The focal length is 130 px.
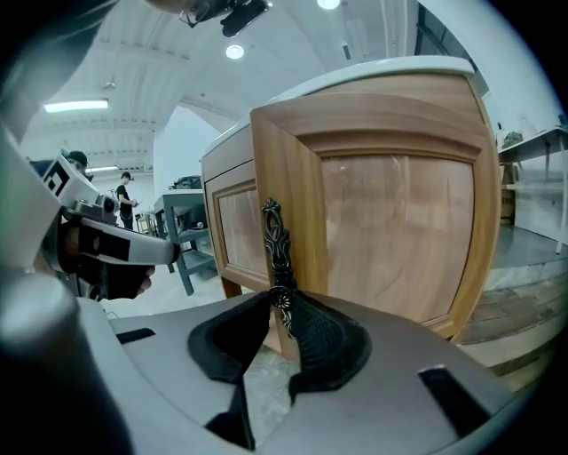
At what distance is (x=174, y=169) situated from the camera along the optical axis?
92.68 inches

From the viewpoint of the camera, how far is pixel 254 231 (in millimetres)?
272

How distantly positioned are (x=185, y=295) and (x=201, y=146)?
3.79 m

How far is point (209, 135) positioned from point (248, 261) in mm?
4597

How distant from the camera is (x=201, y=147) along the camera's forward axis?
308.3 cm

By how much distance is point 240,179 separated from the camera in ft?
0.86

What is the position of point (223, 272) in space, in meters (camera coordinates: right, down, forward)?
(-0.176, 0.141, 0.364)

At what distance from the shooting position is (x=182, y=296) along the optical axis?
797 mm

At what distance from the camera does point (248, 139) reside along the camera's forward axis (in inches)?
9.14

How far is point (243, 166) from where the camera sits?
0.822ft

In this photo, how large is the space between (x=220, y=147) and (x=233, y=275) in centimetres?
32.9

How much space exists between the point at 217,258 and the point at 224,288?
10.9cm

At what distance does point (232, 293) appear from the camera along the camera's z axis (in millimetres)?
406

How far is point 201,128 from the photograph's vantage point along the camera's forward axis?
3025 millimetres

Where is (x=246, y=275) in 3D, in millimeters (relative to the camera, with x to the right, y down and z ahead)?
(-89, 124, 308)

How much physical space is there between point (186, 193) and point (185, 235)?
307mm

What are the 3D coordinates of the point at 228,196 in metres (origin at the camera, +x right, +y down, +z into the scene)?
(-0.129, -0.065, 0.302)
